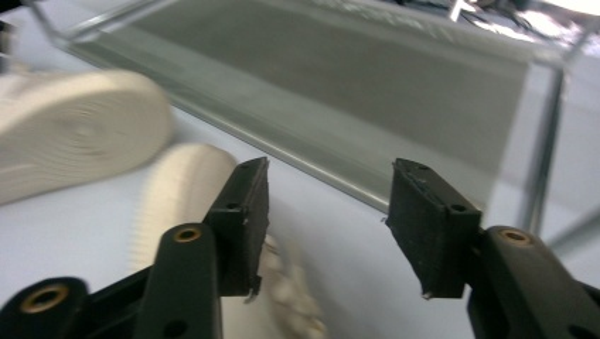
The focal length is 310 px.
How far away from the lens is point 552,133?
0.824 feet

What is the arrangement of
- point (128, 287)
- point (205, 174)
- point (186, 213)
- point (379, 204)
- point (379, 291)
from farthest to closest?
point (379, 204) > point (379, 291) > point (205, 174) > point (186, 213) > point (128, 287)

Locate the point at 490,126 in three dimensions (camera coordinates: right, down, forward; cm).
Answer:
(16.1, -3.6, 25.8)

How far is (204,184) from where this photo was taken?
5.36 inches

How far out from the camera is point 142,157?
0.758ft

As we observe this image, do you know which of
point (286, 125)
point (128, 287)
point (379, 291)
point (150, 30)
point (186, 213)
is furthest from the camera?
point (150, 30)

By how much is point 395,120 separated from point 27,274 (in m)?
0.275

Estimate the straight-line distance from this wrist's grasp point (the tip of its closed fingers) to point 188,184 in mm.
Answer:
61

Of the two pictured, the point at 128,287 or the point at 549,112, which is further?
the point at 549,112

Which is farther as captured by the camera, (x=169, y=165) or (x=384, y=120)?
(x=384, y=120)

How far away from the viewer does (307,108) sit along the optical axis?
27.1cm

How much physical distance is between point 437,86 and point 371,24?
13.1cm

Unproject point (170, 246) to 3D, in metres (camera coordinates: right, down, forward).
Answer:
(-0.027, 0.016, 0.065)

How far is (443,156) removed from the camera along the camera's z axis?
23.6cm

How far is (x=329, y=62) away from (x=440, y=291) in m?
0.280

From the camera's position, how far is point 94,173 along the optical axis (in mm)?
220

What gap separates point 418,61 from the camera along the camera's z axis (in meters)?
0.319

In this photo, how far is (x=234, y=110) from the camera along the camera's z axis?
0.268 metres

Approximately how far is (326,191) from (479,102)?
0.567 feet

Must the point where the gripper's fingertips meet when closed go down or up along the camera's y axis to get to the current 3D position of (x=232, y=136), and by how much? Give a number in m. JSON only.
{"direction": "up", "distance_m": 0.034}

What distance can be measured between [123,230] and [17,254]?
0.061 m

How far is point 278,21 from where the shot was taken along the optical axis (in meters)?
0.372

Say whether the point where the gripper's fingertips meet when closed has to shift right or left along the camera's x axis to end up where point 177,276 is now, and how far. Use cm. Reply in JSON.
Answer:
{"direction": "left", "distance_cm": 3.2}

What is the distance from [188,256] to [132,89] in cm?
17.5

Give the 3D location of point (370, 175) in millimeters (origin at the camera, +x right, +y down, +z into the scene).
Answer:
(51, 5, 222)

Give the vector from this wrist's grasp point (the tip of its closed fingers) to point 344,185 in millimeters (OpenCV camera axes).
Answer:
(23, 5, 105)

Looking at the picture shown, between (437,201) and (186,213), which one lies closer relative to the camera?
(437,201)
